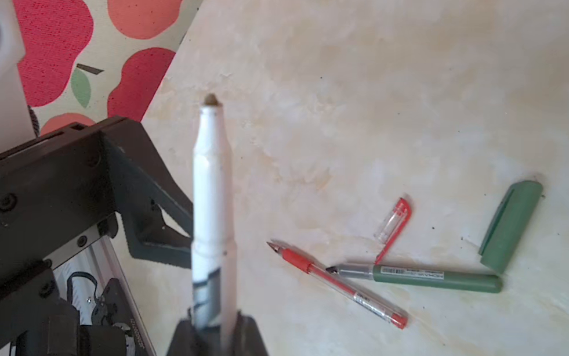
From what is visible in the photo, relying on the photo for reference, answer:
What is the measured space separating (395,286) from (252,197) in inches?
6.59

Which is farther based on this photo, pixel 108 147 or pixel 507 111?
pixel 507 111

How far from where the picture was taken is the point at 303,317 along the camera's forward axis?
365mm

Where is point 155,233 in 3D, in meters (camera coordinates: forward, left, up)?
(0.190, 0.064, -0.025)

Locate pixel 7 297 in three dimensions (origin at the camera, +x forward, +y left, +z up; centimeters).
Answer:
(15.4, 11.7, -4.7)

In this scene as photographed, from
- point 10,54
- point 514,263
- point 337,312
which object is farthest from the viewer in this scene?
point 337,312

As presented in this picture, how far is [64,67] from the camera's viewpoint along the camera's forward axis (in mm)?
567

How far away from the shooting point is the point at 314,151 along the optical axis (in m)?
0.397

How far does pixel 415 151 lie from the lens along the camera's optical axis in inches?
13.26

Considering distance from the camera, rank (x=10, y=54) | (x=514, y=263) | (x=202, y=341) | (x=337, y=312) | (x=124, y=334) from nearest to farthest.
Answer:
1. (x=202, y=341)
2. (x=10, y=54)
3. (x=514, y=263)
4. (x=337, y=312)
5. (x=124, y=334)

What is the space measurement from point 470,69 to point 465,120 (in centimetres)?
3.9

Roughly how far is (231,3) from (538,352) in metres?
0.485

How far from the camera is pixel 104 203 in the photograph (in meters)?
0.191

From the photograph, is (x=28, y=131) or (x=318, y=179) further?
(x=318, y=179)

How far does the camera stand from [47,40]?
20.91 inches

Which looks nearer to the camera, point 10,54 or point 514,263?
point 10,54

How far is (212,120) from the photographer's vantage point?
0.076 metres

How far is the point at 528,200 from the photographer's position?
278 mm

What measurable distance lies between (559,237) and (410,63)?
0.519 feet

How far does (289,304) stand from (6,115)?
28.8 cm

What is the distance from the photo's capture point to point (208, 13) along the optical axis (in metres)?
0.581

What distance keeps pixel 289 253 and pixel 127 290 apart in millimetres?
275

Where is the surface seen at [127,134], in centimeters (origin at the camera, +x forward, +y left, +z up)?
(17.7, 7.6, 1.9)
